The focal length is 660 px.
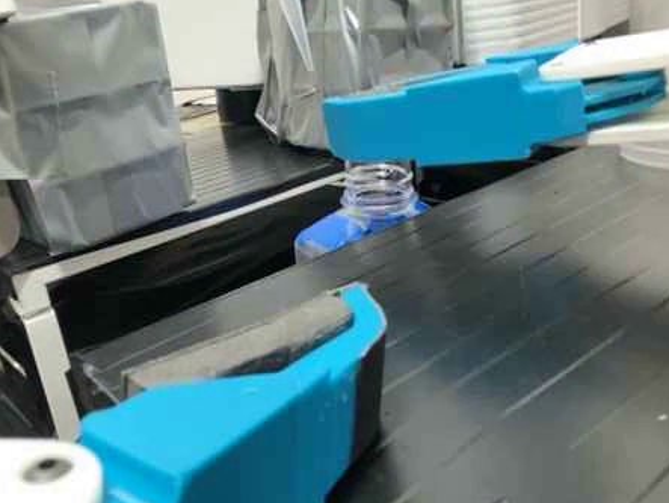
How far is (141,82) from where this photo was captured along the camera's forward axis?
336 mm

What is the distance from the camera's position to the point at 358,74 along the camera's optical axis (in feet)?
1.38

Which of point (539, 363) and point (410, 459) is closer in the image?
point (410, 459)

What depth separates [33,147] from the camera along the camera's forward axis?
305mm

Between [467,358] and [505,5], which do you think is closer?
[467,358]

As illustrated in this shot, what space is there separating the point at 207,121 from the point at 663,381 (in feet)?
2.13

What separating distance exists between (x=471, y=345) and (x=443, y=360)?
0.040 feet

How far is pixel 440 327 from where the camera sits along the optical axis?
21.3cm

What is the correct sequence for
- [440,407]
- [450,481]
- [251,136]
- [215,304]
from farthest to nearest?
[251,136], [215,304], [440,407], [450,481]

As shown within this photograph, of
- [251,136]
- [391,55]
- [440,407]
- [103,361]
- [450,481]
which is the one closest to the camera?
[450,481]

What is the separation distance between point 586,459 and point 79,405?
16.6cm

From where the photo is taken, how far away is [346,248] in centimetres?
28.8

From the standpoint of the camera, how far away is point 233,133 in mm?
638

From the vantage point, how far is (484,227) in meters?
0.29

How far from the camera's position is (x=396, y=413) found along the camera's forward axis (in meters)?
0.17

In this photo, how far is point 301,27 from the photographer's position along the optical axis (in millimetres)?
368

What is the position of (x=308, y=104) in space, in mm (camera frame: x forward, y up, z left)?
(465, 104, 18)

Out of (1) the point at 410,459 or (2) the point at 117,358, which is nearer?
(1) the point at 410,459

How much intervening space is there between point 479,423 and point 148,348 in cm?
11.4

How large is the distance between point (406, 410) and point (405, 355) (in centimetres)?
2.8

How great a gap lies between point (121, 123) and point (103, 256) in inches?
2.77

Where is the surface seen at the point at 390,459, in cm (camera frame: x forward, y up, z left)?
(15.4, -4.8, -1.3)

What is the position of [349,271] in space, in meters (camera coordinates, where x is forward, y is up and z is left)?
(0.265, -0.008, -0.006)
